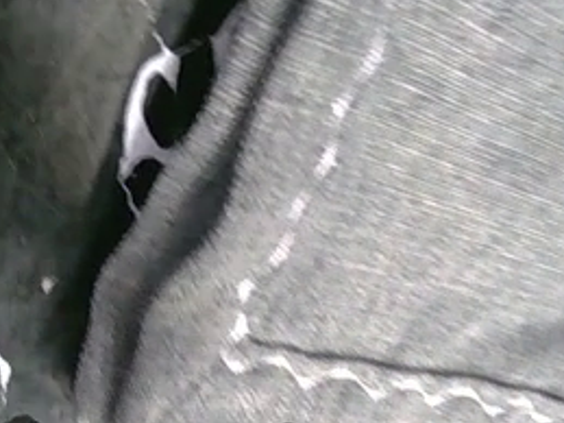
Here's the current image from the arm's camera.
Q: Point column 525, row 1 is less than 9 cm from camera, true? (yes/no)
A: No
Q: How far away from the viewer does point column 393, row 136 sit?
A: 18.0 cm
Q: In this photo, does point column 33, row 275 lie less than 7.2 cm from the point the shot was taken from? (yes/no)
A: No
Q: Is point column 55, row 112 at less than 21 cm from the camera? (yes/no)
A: Yes
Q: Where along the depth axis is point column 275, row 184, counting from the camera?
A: 16.4 cm
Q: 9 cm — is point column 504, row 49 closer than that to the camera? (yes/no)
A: No
